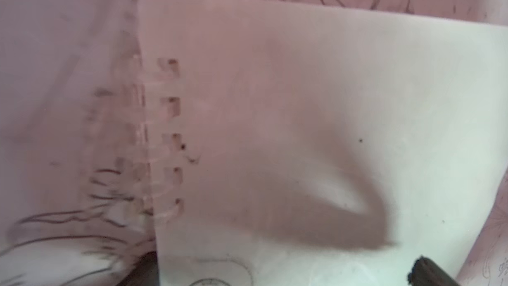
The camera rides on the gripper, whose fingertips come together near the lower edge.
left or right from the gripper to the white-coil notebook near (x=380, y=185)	right
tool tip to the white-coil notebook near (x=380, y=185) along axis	25 mm
